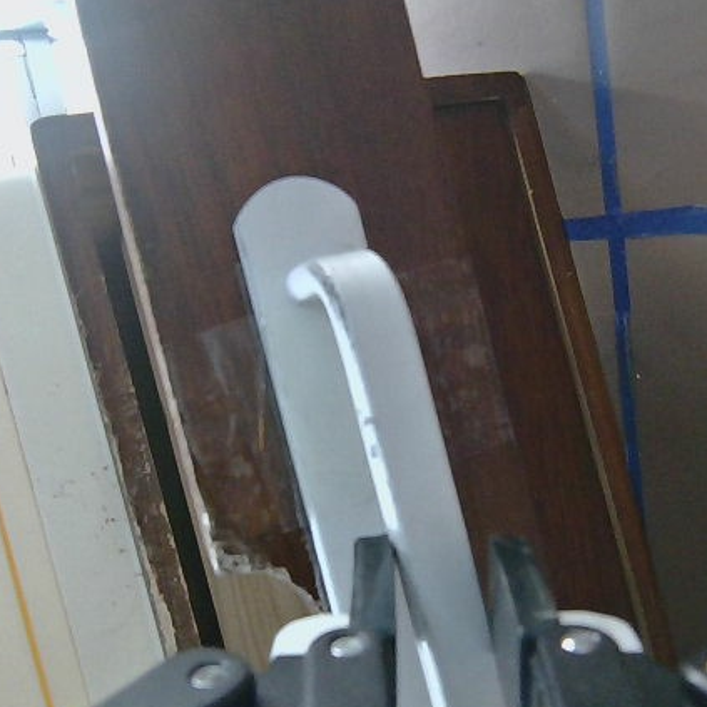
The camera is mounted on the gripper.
* **required vertical TCP shift to the handle @ <383, 433>, wrist frame:** Up 0.03 m.
* **distance from camera to the handle @ <383, 433>:** 0.14 m.
